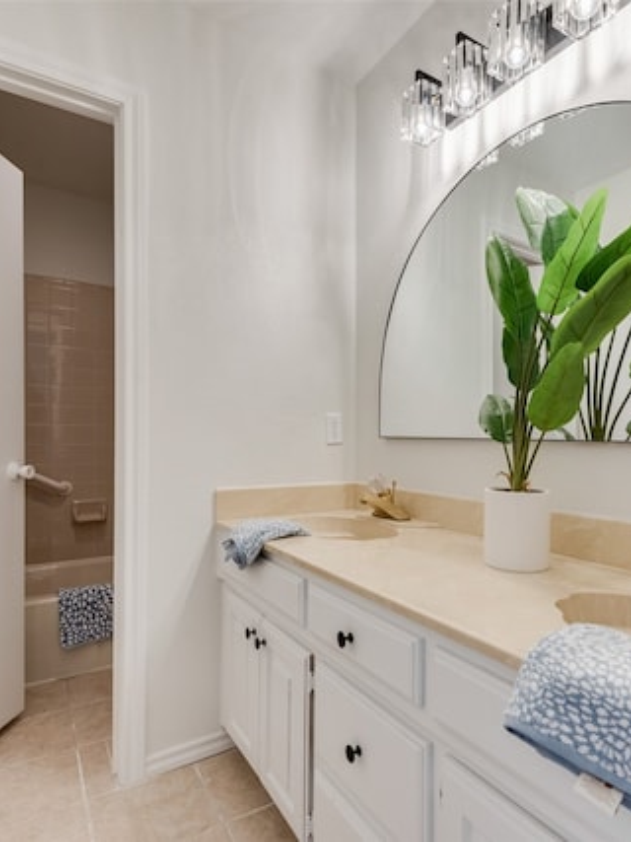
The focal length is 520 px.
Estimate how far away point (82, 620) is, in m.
2.36
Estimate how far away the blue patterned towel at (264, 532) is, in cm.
141.0
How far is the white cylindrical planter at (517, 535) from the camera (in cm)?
108.4
